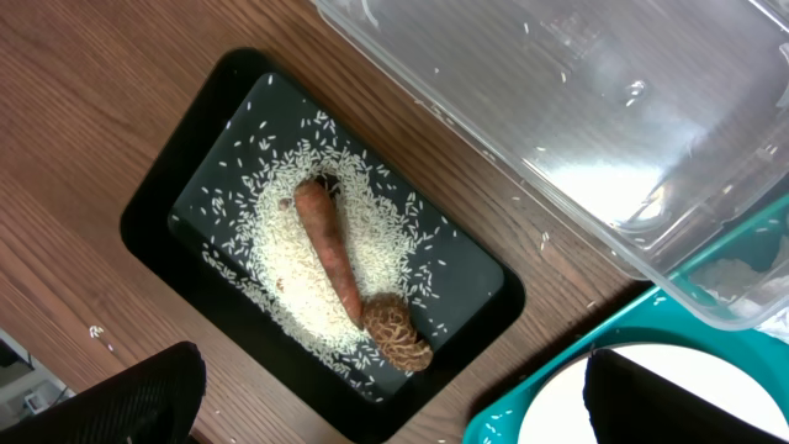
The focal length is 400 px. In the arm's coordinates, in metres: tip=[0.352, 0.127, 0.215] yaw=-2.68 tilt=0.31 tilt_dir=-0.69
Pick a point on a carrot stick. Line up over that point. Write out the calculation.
Carrot stick: pixel (311, 196)
Going straight down, the gripper lands at: (432, 219)
Error right in the image: about -0.088 m
Error up in the image: about 0.018 m
Image right, in the arm's axes = (cos(yaw), sin(yaw)) = (cos(-2.68), sin(-2.68)) = (-0.895, -0.445)
Image up, in the arm's axes = (-sin(yaw), cos(yaw)) = (0.445, -0.895)
Move = error right * image right + error up * image up = -0.088 * (-0.895, -0.445) + 0.018 * (0.445, -0.895) = (0.087, 0.023) m
Goal = tip + move = (0.352, 0.127) + (0.087, 0.023) = (0.439, 0.150) m
Length of the move = sqrt(0.087^2 + 0.023^2) = 0.090 m
Lined up before moving (within 0.02 m)? 0.090 >= 0.02, so no
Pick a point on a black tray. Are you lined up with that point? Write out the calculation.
Black tray: pixel (365, 400)
Going straight down, the gripper lands at: (432, 219)
Error right in the image: about -0.054 m
Error up in the image: about -0.161 m
Image right, in the arm's axes = (cos(yaw), sin(yaw)) = (cos(-2.68), sin(-2.68)) = (-0.895, -0.445)
Image up, in the arm's axes = (-sin(yaw), cos(yaw)) = (0.445, -0.895)
Move = error right * image right + error up * image up = -0.054 * (-0.895, -0.445) + (-0.161) * (0.445, -0.895) = (-0.023, 0.168) m
Goal = tip + move = (0.352, 0.127) + (-0.023, 0.168) = (0.329, 0.295) m
Length of the move = sqrt((-0.023)^2 + 0.168^2) = 0.170 m
Lined up (within 0.02 m)? 0.170 >= 0.02, so no
